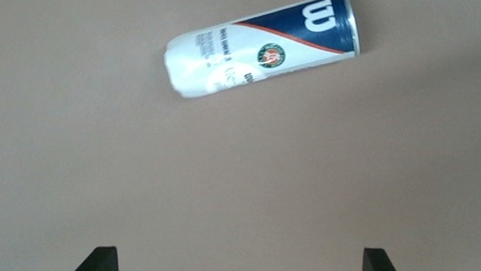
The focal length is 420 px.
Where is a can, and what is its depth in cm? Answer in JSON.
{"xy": [307, 33], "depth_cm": 43.2}
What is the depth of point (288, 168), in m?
0.540
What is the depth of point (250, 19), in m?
0.454
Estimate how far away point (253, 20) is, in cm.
45.0
